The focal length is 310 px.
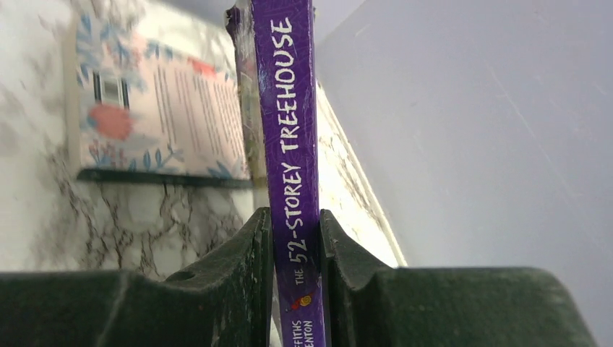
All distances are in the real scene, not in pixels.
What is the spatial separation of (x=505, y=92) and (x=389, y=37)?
0.685 ft

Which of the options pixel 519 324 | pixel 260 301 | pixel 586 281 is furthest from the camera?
pixel 586 281

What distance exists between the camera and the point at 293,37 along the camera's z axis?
10.7 centimetres

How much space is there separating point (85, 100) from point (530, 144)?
0.484m

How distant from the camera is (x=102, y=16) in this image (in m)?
0.287

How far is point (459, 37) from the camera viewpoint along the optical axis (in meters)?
0.461

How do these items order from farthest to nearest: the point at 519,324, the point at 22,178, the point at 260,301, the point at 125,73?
the point at 125,73 > the point at 22,178 > the point at 260,301 > the point at 519,324

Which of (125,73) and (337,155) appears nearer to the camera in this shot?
(125,73)

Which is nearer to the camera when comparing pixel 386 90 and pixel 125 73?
pixel 125 73

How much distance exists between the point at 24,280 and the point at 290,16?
0.099 metres

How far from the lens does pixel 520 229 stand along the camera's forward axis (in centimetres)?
41.3

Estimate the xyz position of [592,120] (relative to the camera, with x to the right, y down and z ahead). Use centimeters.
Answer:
(33.8, -6.6, 36.9)

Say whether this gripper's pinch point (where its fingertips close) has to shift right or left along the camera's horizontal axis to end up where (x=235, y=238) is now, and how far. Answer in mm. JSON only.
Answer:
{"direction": "left", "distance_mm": 19}

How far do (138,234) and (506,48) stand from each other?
0.491m

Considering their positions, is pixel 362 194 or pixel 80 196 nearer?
pixel 80 196

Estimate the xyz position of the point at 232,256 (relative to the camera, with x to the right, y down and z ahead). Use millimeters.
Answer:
(-21, 23, 88)

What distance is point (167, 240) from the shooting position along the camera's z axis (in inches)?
9.18

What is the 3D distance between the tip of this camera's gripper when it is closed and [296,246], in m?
0.021

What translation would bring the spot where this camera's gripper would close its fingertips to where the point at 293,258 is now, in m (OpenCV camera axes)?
(-0.001, 0.016, -0.016)

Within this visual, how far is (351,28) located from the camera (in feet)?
1.882

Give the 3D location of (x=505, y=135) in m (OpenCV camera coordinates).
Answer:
(0.269, -0.055, 0.424)

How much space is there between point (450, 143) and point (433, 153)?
0.096ft

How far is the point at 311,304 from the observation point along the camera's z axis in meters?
0.140

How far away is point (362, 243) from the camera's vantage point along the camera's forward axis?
42.9 centimetres

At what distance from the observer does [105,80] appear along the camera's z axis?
229 mm

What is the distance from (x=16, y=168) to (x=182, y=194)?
104 millimetres

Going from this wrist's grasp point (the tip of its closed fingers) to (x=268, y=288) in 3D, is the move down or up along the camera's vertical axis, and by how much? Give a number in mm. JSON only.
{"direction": "down", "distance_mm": 24}
